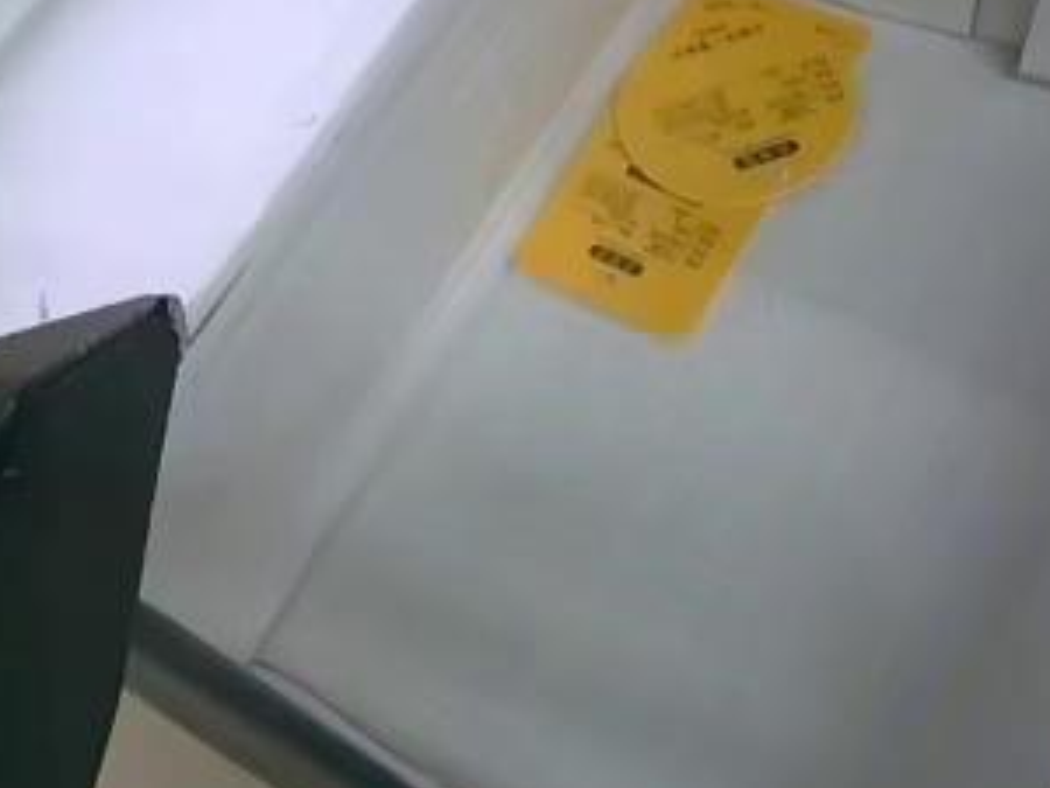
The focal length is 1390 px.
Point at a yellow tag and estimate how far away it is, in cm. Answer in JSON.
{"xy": [617, 243], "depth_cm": 25.3}
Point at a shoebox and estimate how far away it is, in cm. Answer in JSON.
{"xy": [649, 120], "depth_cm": 26.4}
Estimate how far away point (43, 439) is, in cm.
7.5
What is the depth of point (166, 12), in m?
0.236
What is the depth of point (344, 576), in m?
0.231
